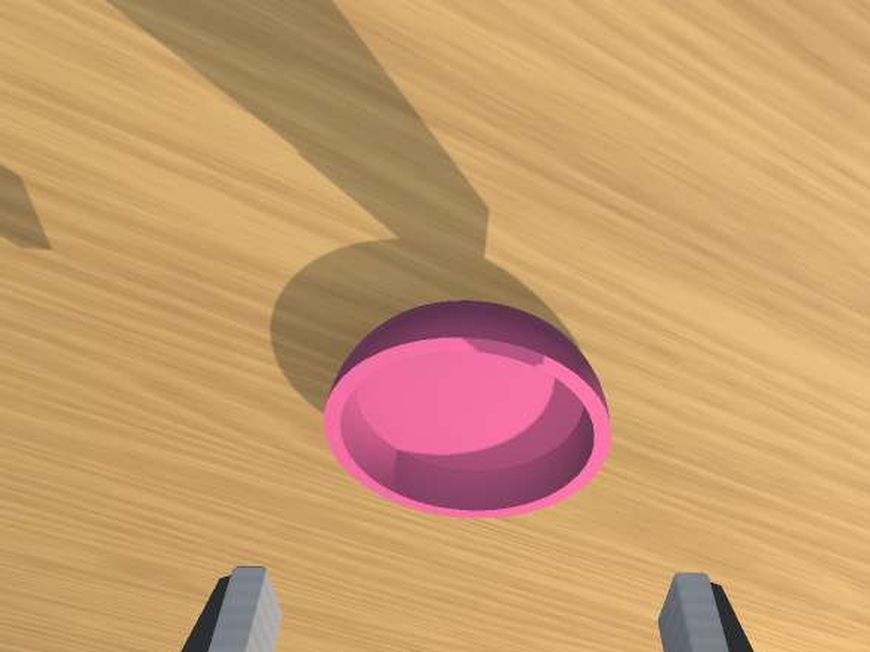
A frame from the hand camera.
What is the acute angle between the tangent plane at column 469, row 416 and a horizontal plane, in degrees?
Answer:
0
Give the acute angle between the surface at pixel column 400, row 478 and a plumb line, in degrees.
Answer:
5
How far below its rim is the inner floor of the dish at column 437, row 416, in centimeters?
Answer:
1.0
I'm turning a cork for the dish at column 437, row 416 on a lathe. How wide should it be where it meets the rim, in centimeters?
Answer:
4.9
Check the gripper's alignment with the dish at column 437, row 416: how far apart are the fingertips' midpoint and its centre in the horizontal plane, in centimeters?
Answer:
0.4
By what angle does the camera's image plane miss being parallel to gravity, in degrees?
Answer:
47
